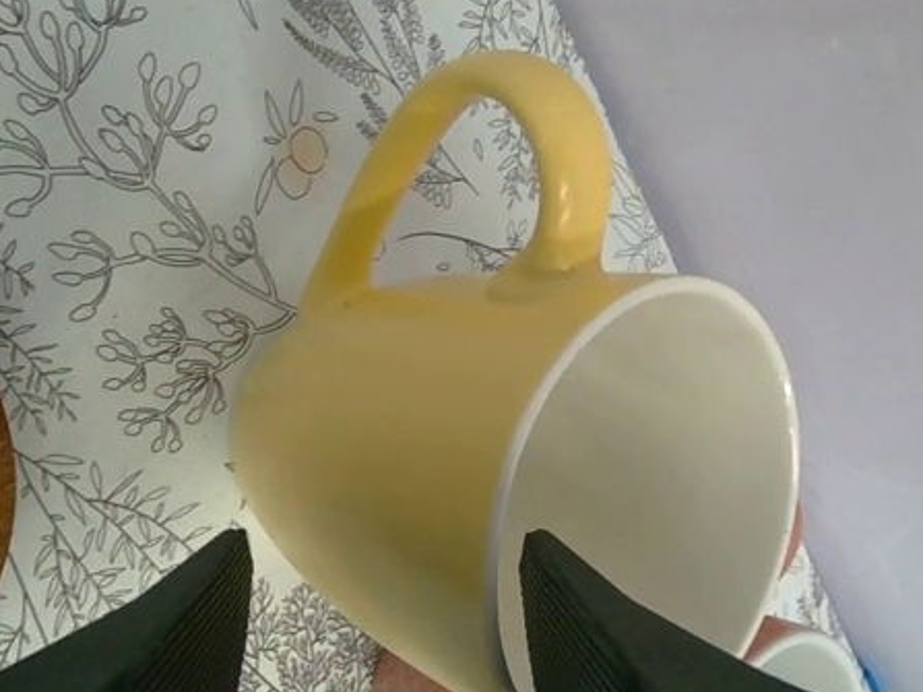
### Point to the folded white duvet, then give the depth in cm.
The camera can't see the folded white duvet from here.

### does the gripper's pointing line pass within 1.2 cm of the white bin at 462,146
I can't see the white bin here.

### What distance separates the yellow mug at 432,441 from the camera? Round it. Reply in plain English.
Its depth is about 13 cm.

